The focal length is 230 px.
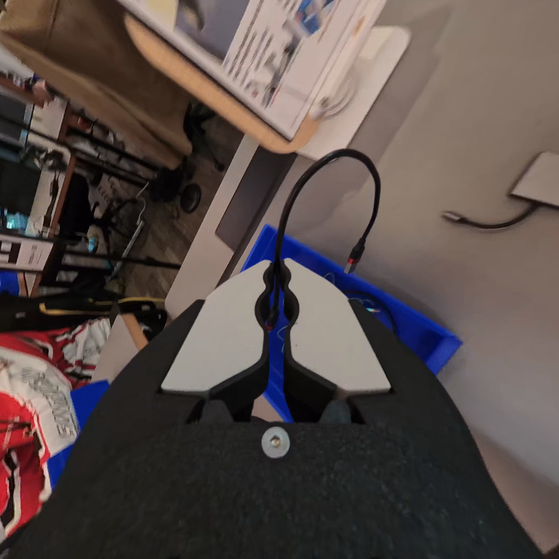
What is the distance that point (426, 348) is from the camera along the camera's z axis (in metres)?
0.320

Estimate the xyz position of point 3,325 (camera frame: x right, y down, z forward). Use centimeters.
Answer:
(-107.4, 18.0, 91.4)

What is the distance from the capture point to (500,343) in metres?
0.280

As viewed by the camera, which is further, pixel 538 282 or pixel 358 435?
pixel 538 282

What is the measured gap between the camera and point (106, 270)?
8.074ft

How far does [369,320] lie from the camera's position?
0.086m

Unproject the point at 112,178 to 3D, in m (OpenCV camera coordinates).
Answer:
(-1.910, -1.153, 2.688)

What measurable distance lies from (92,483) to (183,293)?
2.084ft

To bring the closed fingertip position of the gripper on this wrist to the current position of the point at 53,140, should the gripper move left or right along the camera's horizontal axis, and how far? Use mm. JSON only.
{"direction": "left", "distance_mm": 1210}

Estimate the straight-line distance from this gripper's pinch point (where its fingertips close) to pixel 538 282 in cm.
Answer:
32.1

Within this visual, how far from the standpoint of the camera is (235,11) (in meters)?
0.247

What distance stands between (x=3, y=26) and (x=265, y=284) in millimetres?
1501

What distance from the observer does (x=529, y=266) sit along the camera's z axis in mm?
273

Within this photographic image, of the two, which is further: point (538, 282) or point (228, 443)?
point (538, 282)

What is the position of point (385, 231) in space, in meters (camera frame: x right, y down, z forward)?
(0.165, -0.075, 0.365)

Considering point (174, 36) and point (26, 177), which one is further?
point (26, 177)

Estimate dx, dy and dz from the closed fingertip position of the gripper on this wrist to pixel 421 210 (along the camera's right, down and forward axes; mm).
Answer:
(207, -91, 197)

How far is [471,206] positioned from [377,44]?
32.5cm

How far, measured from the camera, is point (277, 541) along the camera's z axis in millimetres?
37

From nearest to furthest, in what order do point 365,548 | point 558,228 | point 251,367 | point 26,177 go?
point 365,548 < point 251,367 < point 558,228 < point 26,177

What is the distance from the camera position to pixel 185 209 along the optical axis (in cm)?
190.4

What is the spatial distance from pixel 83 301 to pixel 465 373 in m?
1.321

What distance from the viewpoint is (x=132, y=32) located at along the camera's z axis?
233mm

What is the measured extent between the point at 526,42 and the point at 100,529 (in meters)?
0.540

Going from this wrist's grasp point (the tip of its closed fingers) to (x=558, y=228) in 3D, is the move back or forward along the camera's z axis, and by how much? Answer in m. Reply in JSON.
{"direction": "forward", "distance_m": 0.119}

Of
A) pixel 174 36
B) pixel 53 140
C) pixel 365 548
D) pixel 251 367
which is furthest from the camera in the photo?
pixel 53 140

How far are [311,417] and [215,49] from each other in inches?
18.24
